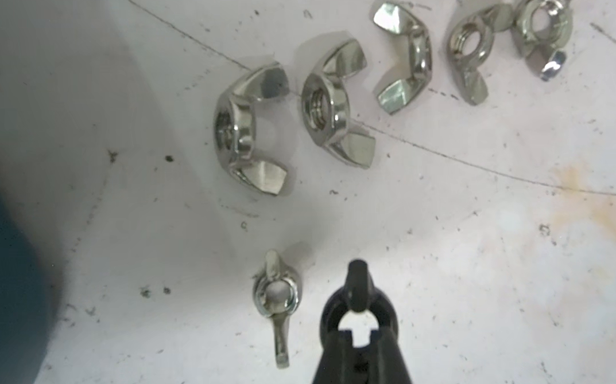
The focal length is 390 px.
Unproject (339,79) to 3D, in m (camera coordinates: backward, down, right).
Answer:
(-0.121, -0.034, 0.010)

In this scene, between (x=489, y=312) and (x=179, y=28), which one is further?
(x=489, y=312)

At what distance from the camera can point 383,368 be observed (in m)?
0.083

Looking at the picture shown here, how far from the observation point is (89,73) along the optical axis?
124mm

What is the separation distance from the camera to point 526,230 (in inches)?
5.39

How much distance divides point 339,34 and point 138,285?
3.95 inches

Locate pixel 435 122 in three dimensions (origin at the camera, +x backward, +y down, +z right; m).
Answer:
(-0.128, -0.023, 0.045)

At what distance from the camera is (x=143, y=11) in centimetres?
12.1

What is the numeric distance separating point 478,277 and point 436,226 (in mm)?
25

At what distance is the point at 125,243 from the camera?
0.444ft

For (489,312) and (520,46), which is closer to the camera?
(520,46)

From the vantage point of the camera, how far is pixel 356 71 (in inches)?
4.82

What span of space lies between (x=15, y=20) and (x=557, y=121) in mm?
178

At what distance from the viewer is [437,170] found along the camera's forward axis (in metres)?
0.132

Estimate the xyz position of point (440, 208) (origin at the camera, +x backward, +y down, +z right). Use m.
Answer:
(-0.135, 0.005, 0.047)

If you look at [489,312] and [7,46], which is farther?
[489,312]

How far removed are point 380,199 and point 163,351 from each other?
0.086 m

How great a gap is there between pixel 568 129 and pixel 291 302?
0.378ft

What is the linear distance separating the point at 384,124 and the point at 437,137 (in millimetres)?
20

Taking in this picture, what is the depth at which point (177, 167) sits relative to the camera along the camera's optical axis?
0.131 metres

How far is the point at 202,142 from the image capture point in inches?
5.08
